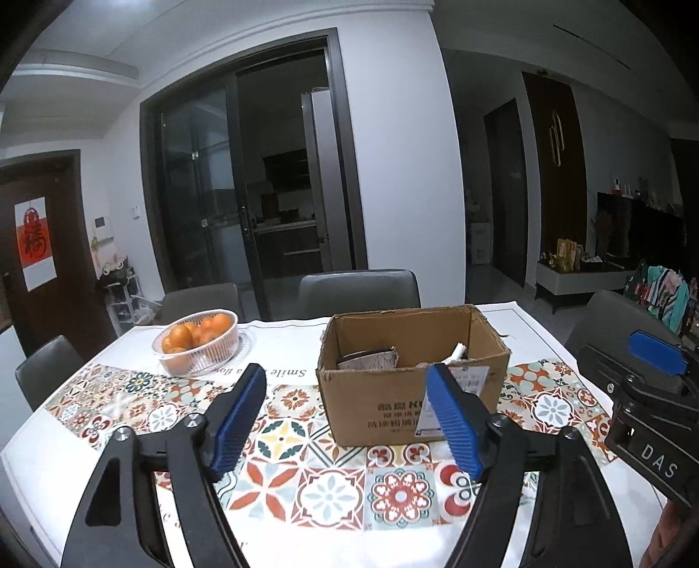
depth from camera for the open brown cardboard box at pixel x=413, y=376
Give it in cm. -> 28.7 cm
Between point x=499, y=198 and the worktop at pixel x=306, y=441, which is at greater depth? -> point x=499, y=198
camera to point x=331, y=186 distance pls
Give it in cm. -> 154.6 cm
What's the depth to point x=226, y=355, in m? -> 0.613 m
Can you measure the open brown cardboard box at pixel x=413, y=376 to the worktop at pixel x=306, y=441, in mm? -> 211 mm
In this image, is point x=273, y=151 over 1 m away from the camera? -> yes
